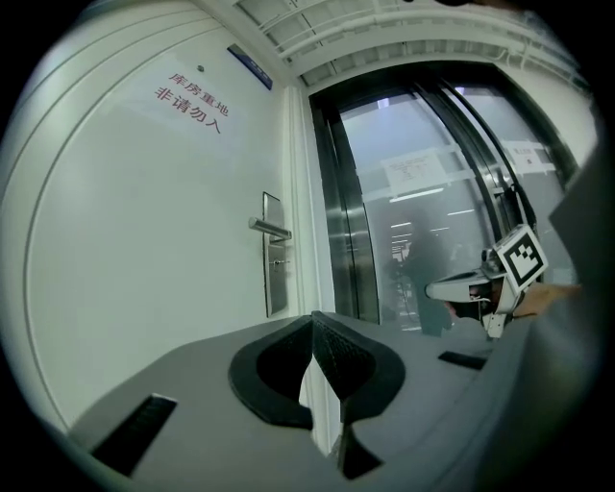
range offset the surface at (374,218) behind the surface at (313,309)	31 centimeters.
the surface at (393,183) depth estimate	70 centimeters.
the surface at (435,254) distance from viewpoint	56 centimeters.
